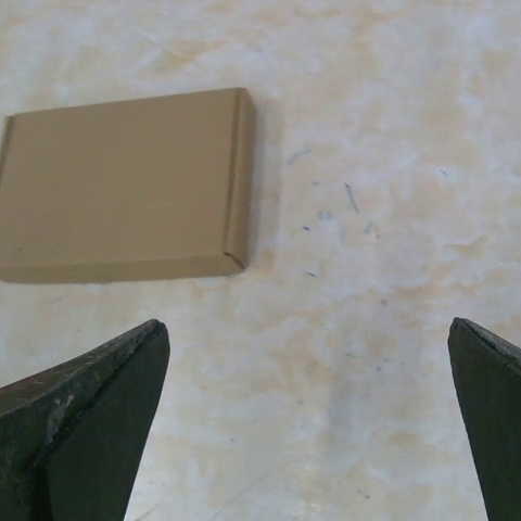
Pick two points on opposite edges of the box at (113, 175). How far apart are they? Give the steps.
Actual size ≈ 13.6 cm
Opposite edges: (109, 103), (120, 280)
Size in pixels = √((120 - 109)² + (280 - 103)²) = 177 px
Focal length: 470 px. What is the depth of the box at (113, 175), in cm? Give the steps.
Depth = focal length · actual size / size in pixels = 470 · 13.6 / 177 = 36.1 cm
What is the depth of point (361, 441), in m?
0.288
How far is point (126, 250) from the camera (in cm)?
31.9
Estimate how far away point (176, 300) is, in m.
0.337
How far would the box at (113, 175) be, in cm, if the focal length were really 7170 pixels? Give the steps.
Depth = focal length · actual size / size in pixels = 7170 · 13.6 / 177 = 550.9 cm
